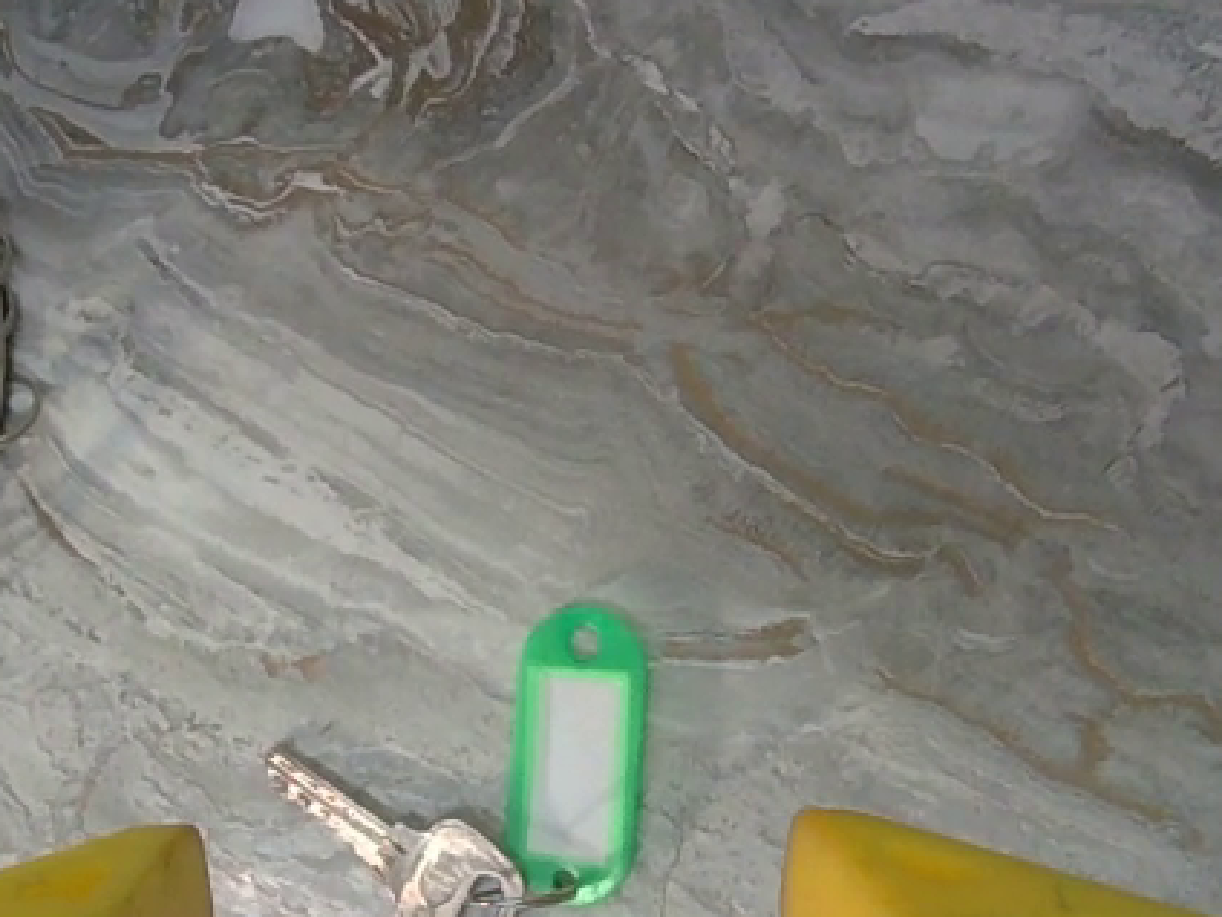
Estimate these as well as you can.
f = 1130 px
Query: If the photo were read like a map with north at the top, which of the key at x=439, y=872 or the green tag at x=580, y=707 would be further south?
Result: the key
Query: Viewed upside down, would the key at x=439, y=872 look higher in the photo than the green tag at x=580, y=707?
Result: yes
